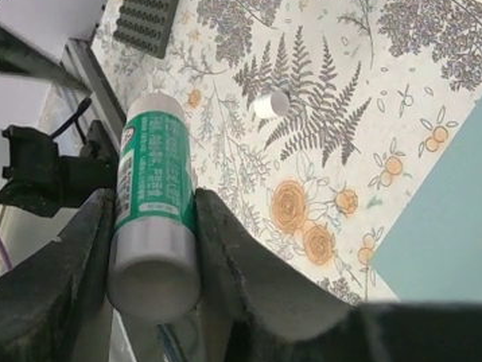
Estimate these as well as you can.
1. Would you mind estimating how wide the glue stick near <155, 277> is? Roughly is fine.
17 mm
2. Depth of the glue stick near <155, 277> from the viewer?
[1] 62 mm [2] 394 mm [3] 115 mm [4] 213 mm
3
